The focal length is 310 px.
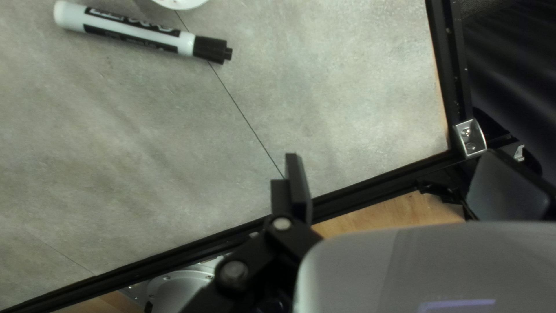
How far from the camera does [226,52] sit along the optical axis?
9.03 inches

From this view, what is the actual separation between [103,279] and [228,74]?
1.116 ft

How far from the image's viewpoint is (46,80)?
0.253 metres

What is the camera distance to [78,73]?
250 millimetres

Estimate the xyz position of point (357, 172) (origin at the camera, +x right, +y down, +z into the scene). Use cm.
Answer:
(8.3, 1.4, 31.8)

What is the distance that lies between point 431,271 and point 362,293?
0.017m

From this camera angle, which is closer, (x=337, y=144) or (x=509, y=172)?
(x=509, y=172)

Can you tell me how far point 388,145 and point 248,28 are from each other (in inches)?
6.58

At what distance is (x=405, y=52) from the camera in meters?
0.245

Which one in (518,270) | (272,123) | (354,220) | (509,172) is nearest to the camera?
(518,270)

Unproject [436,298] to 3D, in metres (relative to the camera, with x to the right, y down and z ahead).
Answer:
(0.033, 0.029, 0.064)

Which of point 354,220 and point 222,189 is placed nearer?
point 222,189

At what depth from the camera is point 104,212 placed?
0.347 m

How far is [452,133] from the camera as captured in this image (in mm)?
290

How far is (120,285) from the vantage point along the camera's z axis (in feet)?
1.343

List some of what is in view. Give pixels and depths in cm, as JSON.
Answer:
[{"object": "marker", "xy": [136, 31], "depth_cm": 21.5}]

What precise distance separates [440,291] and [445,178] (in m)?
0.254

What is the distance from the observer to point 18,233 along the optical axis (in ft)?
1.202
